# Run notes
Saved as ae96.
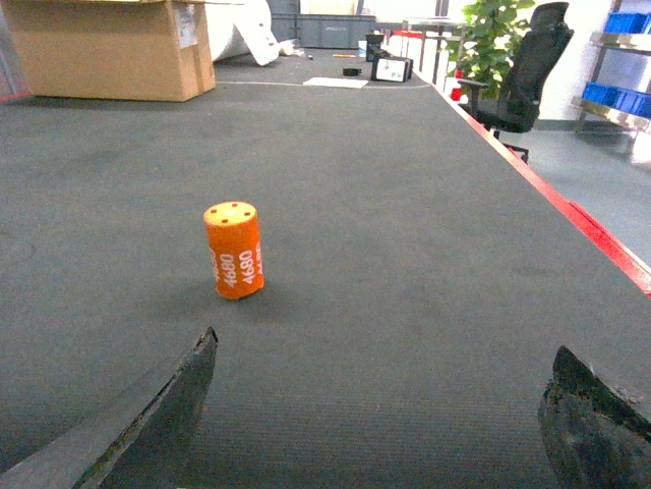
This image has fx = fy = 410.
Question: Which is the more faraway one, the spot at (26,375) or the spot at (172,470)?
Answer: The spot at (26,375).

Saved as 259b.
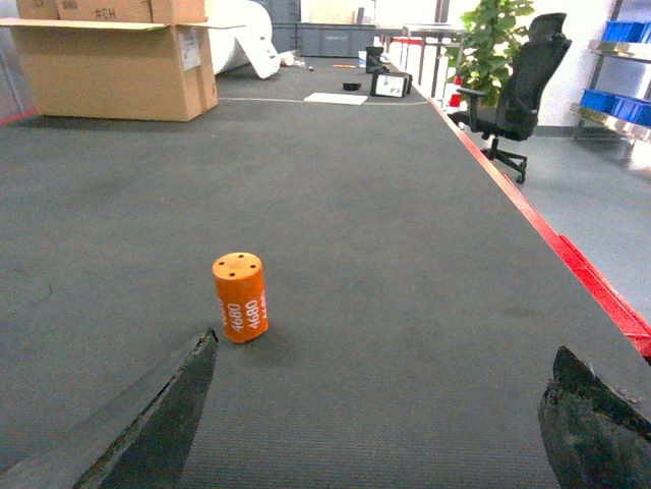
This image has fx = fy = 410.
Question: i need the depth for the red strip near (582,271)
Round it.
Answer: 55 cm.

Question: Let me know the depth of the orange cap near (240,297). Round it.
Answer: 38 cm.

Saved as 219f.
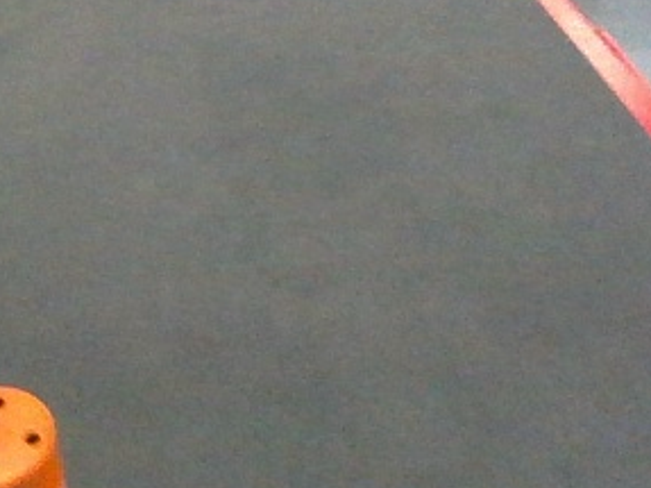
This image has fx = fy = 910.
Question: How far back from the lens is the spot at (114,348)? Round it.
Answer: 47 cm.

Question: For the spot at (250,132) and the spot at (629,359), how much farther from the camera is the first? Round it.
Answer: 16 cm.

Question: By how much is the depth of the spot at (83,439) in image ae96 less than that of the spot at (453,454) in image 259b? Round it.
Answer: 25 cm.

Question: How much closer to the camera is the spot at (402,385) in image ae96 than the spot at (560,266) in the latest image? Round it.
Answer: 25 cm.

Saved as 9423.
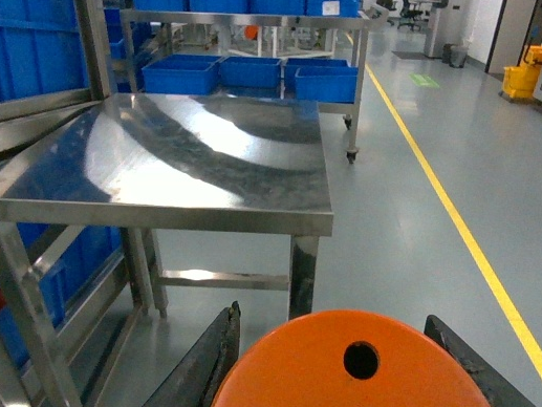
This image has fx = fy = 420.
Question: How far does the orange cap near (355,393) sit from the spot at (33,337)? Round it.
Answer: 84 cm.

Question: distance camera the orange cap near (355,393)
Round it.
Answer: 6 cm.

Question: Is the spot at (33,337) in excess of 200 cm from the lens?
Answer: Nope.

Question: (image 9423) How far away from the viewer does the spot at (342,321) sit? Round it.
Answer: 7 cm.

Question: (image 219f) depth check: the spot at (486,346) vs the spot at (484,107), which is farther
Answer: The spot at (484,107).

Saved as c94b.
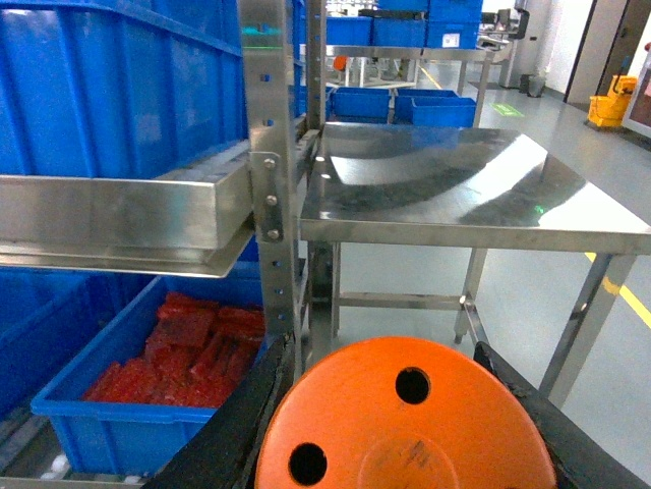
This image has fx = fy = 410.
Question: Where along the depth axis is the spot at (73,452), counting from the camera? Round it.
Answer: 70 cm.

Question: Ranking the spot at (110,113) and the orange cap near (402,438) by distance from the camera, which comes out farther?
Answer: The spot at (110,113).

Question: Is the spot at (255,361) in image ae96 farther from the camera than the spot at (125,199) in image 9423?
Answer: Nope.

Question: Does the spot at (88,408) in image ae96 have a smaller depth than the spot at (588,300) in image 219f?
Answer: Yep.

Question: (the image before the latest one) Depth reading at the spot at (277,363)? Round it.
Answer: 7 cm.

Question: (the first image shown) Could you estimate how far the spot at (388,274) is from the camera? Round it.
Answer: 43 cm.

